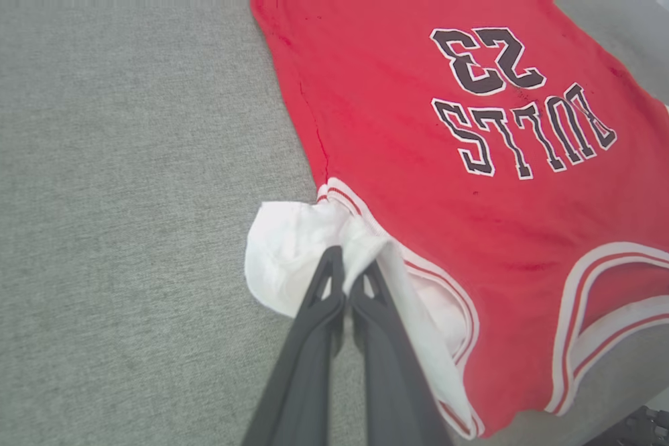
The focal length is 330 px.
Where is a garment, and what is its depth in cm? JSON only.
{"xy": [563, 205], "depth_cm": 23.0}
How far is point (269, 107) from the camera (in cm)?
21.5
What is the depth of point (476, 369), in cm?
17.0
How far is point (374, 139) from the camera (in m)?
0.218
